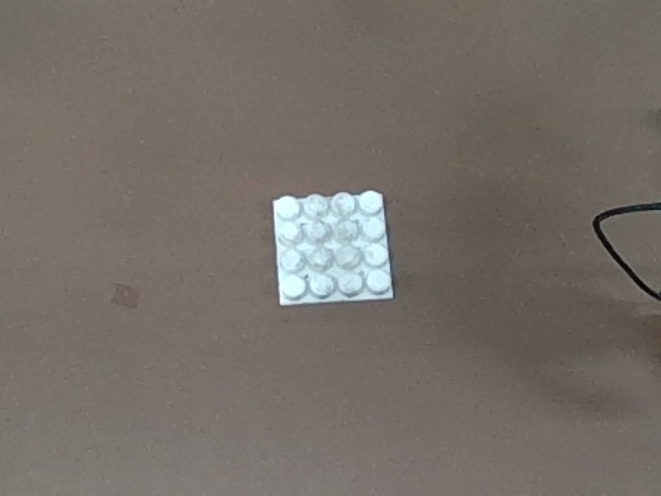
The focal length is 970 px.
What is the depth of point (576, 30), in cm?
122.0
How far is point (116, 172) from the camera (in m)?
1.161
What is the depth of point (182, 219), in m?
1.142
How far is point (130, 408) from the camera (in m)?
1.068
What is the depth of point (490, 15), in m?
1.233
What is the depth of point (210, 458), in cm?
105.0
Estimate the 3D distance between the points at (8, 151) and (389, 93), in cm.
46.9
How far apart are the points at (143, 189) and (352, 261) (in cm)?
26.2
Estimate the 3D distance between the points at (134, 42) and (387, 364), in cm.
51.1
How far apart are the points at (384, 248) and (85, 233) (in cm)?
35.0
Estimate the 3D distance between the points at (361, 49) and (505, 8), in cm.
19.5
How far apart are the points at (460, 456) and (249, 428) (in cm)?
23.1
